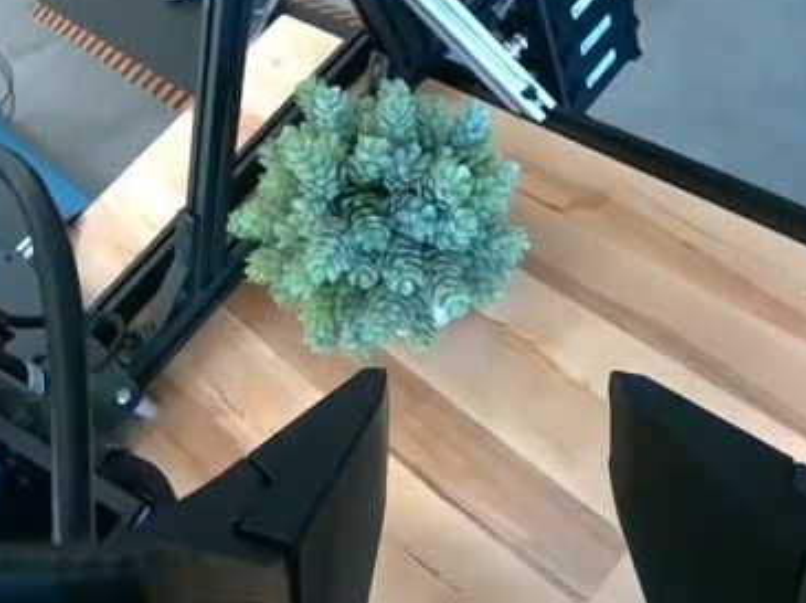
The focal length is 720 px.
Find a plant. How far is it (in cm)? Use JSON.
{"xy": [387, 210], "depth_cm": 32.3}
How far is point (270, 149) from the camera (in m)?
0.35
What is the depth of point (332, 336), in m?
0.35
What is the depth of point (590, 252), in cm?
41.3
